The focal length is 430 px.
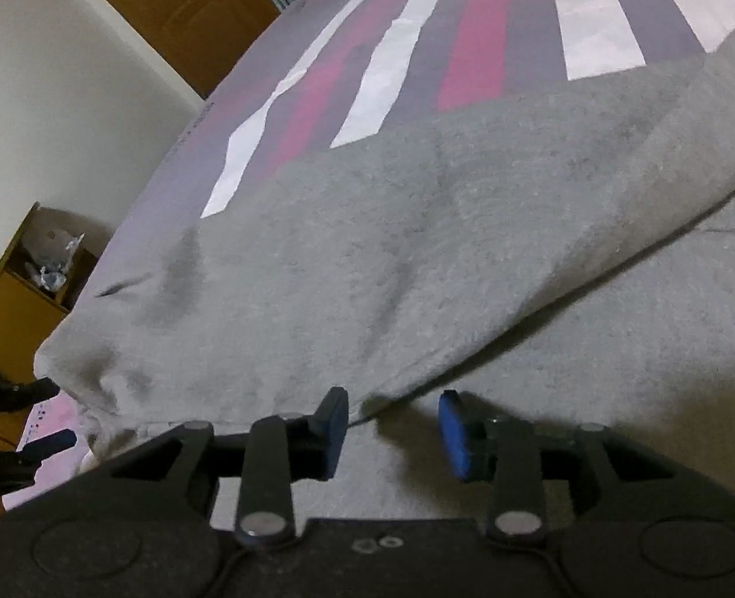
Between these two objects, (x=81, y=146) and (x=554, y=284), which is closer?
(x=554, y=284)

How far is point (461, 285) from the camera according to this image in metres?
0.176

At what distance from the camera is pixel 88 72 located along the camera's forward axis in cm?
181.4

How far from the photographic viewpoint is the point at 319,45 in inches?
24.59

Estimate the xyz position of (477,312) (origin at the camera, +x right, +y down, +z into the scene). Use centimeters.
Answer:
(4.2, 0.5, 16.5)

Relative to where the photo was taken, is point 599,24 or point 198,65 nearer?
point 599,24

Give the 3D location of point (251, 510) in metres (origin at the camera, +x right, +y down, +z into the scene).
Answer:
(-0.019, 0.033, 0.061)

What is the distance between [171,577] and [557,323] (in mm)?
148

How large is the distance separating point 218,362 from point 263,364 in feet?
0.110

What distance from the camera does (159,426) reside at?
0.751 ft

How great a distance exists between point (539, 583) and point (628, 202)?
0.143 meters

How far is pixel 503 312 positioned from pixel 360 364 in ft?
0.206

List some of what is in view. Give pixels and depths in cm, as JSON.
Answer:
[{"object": "striped bed", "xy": [496, 14], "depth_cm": 36.4}]

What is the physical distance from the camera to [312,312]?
0.208m

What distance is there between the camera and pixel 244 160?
481 mm

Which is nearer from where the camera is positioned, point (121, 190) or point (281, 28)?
point (281, 28)

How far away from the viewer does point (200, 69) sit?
7.314ft

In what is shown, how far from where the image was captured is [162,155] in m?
2.307
